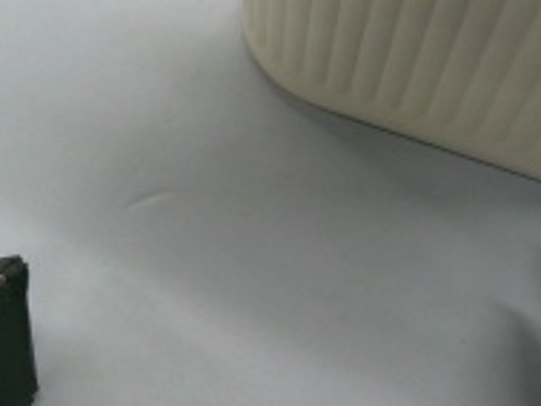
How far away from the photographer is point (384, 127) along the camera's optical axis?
4.90 inches

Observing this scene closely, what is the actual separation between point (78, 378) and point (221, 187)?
4.3 cm

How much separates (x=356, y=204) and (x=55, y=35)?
0.247 feet

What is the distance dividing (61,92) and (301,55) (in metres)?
0.050

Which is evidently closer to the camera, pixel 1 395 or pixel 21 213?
pixel 1 395

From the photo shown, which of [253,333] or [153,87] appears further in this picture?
[153,87]

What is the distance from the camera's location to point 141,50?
0.135 m

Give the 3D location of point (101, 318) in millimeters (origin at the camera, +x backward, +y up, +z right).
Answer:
(-104, -20, -29)

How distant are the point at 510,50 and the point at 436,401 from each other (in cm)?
5.7

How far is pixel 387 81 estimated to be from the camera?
0.114 m

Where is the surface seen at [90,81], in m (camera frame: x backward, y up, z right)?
(-0.130, 0.025, -0.038)

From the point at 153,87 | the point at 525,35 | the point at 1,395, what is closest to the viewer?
the point at 1,395

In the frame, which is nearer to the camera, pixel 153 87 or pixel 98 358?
pixel 98 358

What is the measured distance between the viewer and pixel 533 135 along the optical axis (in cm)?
11.1

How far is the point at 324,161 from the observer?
0.400 ft

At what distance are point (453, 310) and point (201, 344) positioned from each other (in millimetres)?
43

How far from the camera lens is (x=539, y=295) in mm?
109

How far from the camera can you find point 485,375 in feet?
0.333

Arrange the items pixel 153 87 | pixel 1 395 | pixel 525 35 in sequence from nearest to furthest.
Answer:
pixel 1 395, pixel 525 35, pixel 153 87

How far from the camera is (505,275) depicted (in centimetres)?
11.1

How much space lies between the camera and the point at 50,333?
0.102 meters

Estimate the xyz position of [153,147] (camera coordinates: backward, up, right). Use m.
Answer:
(-0.122, 0.011, -0.023)

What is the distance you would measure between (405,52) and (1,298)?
0.244ft
